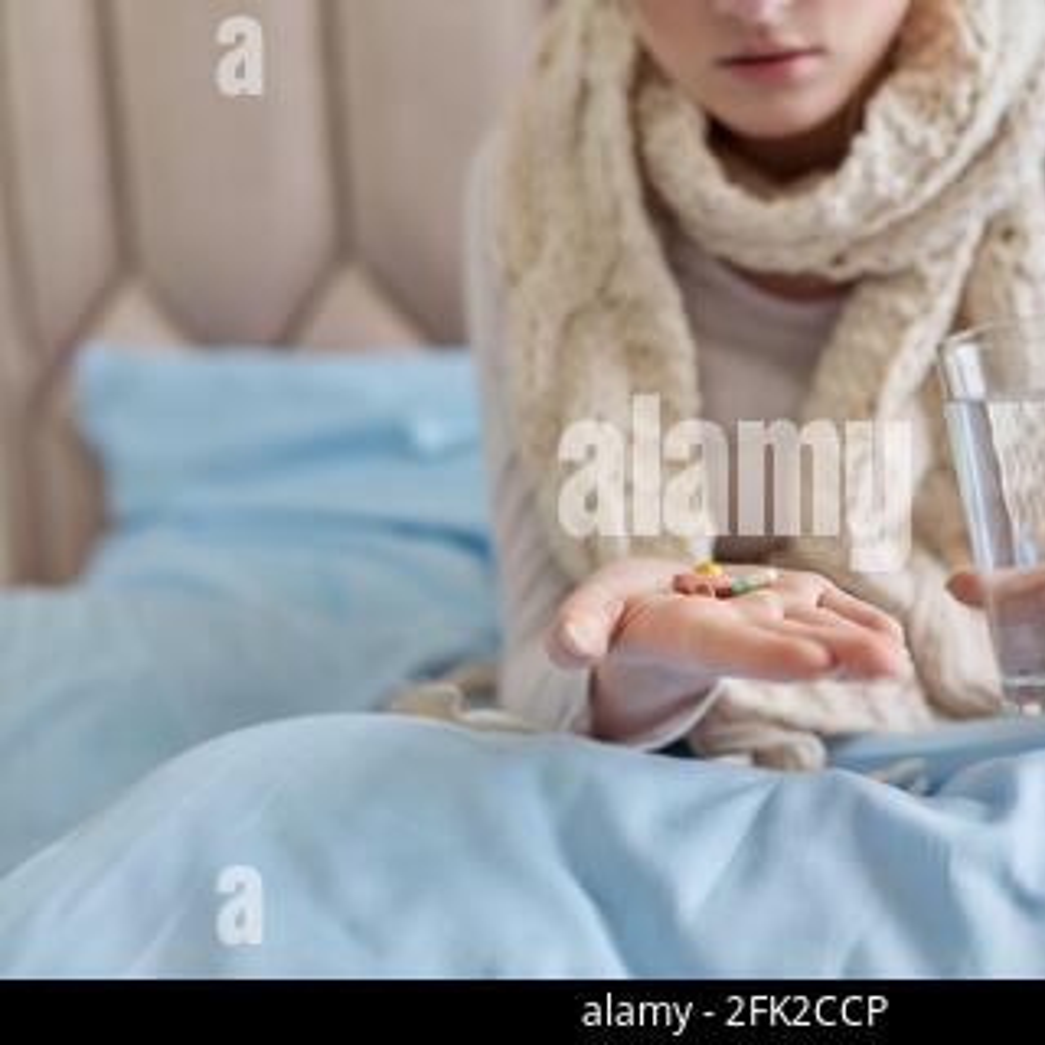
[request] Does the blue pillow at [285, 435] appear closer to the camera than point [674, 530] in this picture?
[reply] No.
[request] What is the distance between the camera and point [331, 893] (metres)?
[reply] 1.241 metres.
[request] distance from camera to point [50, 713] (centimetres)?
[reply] 170.1 centimetres.
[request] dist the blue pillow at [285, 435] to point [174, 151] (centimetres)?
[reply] 26.0 centimetres.
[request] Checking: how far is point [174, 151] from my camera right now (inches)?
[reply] 88.5 inches.
